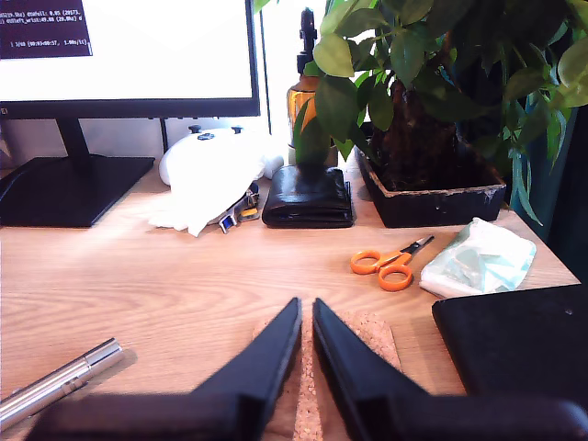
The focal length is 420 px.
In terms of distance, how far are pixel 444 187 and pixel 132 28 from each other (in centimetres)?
35.0

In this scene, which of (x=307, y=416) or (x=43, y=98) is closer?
(x=307, y=416)

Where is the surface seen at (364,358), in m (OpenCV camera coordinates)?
(0.014, 0.030, 0.091)

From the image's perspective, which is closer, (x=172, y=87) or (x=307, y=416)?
(x=307, y=416)

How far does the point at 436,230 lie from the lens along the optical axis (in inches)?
16.59

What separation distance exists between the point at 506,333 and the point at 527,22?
23.9 cm

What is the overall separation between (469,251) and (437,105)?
140 mm

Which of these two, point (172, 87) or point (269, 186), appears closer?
point (172, 87)

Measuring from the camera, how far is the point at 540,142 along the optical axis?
0.490 m

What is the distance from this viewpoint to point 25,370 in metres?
0.290

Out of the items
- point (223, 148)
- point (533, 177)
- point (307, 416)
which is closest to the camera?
point (307, 416)

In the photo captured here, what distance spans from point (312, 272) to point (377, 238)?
8.4 centimetres

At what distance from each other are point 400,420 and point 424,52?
0.337 m

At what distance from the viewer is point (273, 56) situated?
535 mm

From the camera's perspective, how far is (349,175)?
54.6 centimetres

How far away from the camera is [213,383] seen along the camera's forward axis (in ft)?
0.267

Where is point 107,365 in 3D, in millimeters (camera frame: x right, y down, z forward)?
(-129, 97, 281)

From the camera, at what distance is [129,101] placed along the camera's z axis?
1.366ft

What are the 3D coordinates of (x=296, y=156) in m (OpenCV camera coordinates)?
(-0.004, -0.078, 0.510)

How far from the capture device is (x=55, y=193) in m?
0.519

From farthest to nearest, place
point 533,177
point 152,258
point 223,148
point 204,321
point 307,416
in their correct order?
point 533,177, point 223,148, point 152,258, point 204,321, point 307,416

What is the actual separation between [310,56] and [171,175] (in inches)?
8.22

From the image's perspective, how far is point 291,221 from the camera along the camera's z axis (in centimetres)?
43.3
